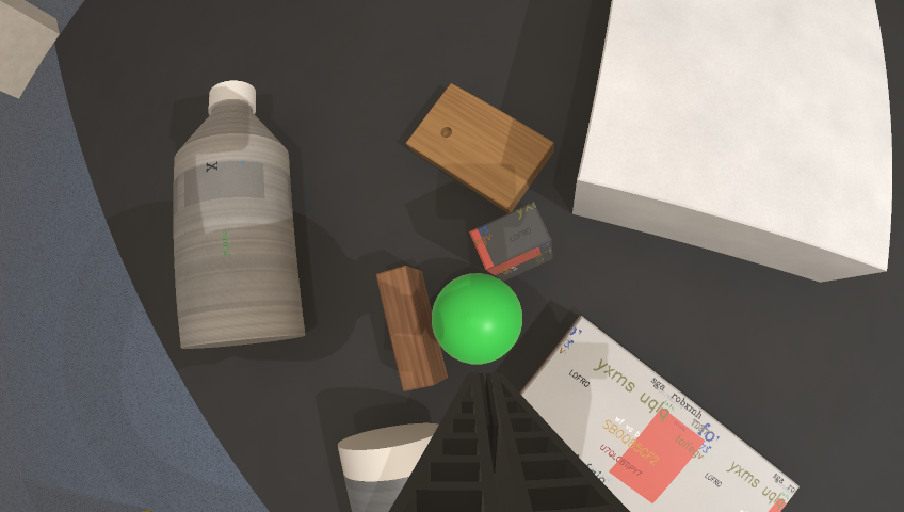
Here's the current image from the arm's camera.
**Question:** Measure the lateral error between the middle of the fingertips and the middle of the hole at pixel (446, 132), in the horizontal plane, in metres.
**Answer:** Around 0.12m.

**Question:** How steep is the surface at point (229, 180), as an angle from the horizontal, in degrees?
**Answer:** Around 36°.

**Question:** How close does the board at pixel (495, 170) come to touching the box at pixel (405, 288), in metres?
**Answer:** Around 0.05m.

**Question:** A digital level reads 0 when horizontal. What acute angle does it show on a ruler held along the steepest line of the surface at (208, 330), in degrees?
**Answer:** Around 10°.

